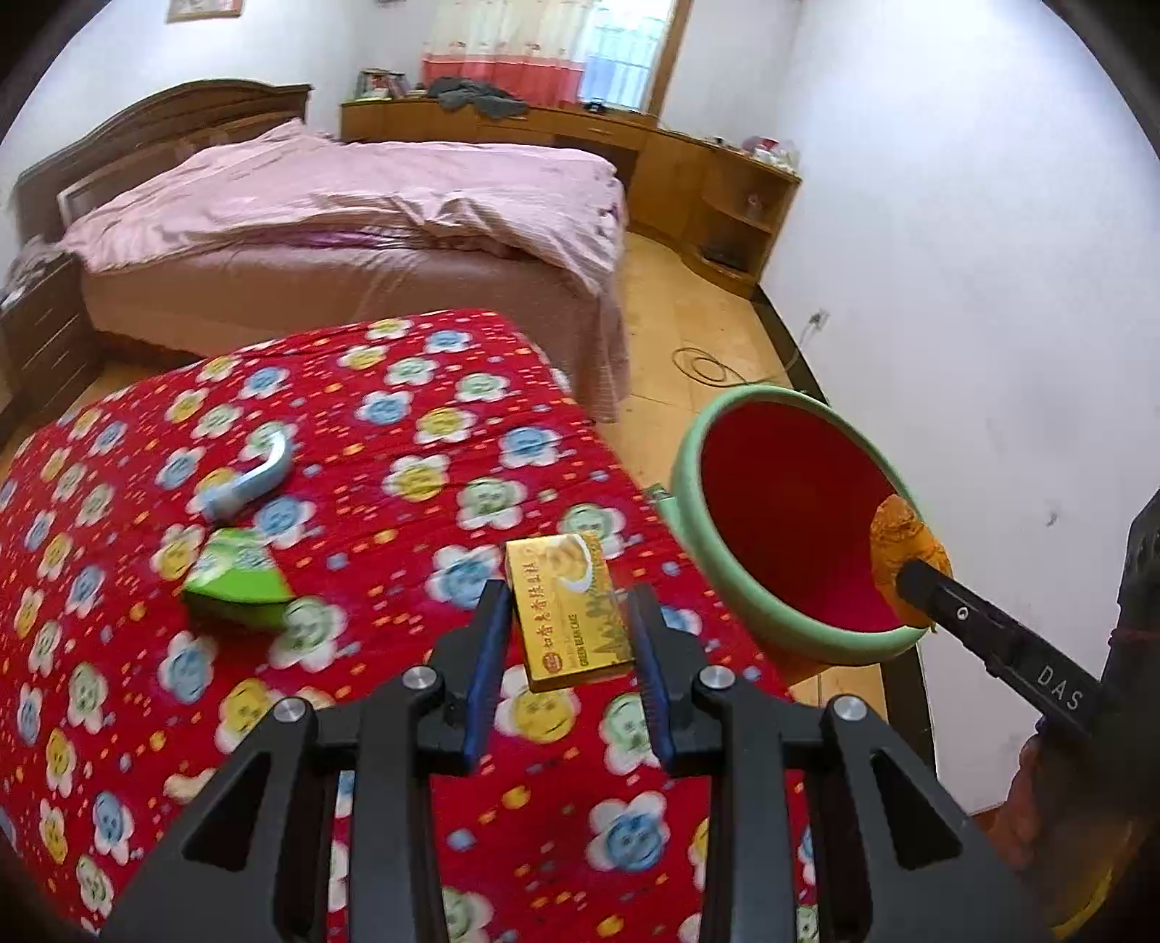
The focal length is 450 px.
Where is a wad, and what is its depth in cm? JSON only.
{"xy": [907, 559], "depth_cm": 15.2}
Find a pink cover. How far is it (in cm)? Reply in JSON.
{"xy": [349, 204], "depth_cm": 76.1}
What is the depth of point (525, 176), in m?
1.16
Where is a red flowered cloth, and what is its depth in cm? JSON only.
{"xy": [407, 450], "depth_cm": 26.6}
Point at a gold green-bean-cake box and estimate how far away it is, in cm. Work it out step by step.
Position in the image: (564, 608)
Endpoints: (519, 619), (617, 597)
Size in pixels = √((617 - 519)² + (619 - 597)²) = 100 px
Physical size ≈ 2.7 cm
Distance from the camera = focal length × physical size / size in pixels = 450 × 2.7 / 100 = 12.2 cm
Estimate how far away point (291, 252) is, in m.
0.75
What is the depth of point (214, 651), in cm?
15.2
